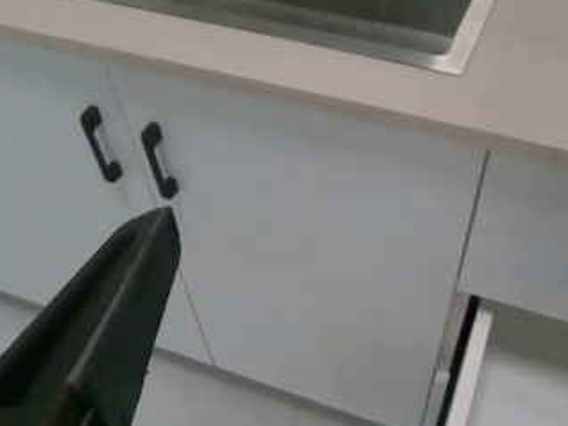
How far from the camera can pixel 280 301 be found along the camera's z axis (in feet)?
2.558

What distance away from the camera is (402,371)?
0.787 m

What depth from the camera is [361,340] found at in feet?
2.527

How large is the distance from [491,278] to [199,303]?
0.448 meters

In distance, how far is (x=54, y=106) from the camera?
67.2 centimetres

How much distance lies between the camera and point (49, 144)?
728 mm

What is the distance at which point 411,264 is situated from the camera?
617 mm

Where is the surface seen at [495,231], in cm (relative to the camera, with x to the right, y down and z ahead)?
(20.0, 1.7, 53.3)

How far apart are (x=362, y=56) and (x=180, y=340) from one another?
0.642m

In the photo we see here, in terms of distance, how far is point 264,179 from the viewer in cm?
61.4

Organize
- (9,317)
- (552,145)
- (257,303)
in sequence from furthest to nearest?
(9,317) > (257,303) > (552,145)

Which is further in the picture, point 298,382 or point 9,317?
point 9,317

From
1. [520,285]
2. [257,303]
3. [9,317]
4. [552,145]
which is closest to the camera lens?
[552,145]

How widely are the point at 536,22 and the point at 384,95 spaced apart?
221 mm

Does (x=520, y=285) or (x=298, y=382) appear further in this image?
(x=298, y=382)

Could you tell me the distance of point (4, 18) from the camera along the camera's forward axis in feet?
1.963

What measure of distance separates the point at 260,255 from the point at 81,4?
0.327 metres

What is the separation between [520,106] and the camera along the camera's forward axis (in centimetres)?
47.1

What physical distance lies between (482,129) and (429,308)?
0.276 metres

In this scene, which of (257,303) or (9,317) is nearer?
(257,303)

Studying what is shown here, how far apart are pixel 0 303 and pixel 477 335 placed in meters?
1.025

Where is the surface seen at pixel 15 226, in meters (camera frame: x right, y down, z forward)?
(-0.406, 0.022, 0.927)

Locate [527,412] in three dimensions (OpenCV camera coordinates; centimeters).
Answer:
(30.4, 25.0, 68.1)
